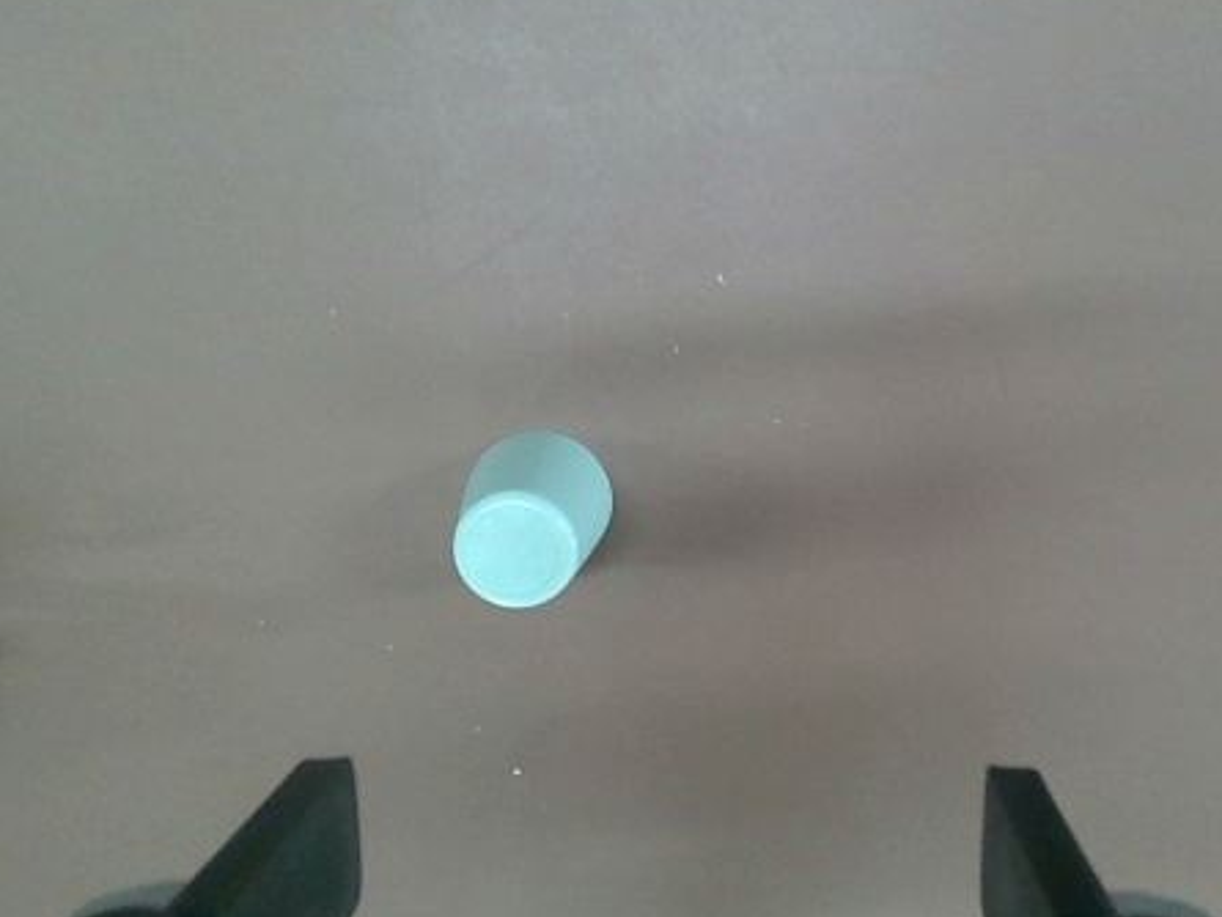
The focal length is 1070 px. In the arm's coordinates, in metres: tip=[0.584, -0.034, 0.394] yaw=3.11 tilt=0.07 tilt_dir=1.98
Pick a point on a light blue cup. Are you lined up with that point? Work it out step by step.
Light blue cup: pixel (539, 498)
Spot straight below the gripper: (701, 386)
Gap right in the picture ≈ -0.073 m
Gap up in the picture ≈ -0.036 m
Picture right, in the arm's axes = (cos(yaw), sin(yaw)) = (cos(3.11), sin(3.11)) = (-1.000, 0.032)
Picture up, in the arm's axes = (-sin(yaw), cos(yaw)) = (-0.032, -1.000)
Move = gap right * picture right + gap up * picture up = -0.073 * (-1.000, 0.032) + (-0.036) * (-0.032, -1.000) = (0.074, 0.034) m
Target = tip + move = (0.584, -0.034) + (0.074, 0.034) = (0.658, 0.000) m
Length of the move = sqrt(0.074^2 + 0.034^2) = 0.081 m
Lined up (within 0.02 m)? 0.081 >= 0.02, so no
